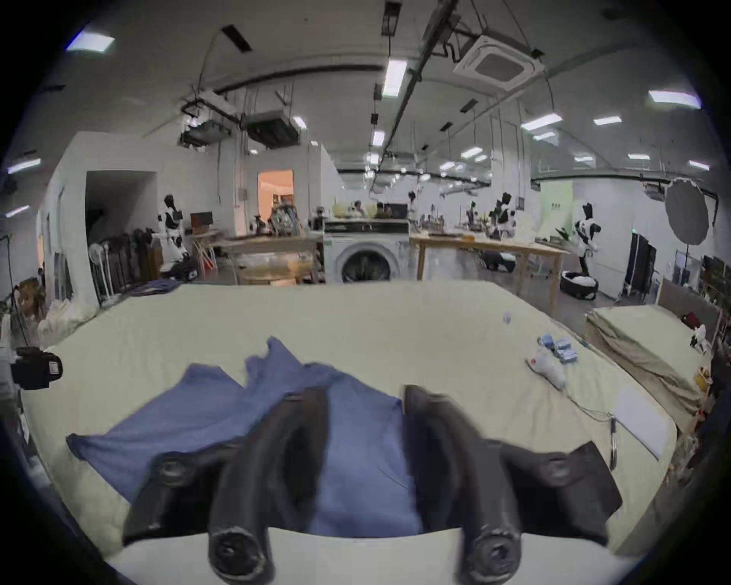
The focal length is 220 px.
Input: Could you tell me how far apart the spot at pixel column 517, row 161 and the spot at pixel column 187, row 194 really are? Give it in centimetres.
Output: 922
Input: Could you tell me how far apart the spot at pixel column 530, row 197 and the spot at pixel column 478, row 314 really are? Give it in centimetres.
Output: 699
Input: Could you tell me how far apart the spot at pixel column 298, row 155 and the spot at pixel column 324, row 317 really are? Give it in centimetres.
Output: 649
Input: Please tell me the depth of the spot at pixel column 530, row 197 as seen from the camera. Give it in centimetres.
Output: 495
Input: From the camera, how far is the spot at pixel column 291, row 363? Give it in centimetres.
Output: 42
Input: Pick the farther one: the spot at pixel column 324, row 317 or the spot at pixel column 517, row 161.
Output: spot at pixel column 517, row 161
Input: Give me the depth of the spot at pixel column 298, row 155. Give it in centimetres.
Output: 536
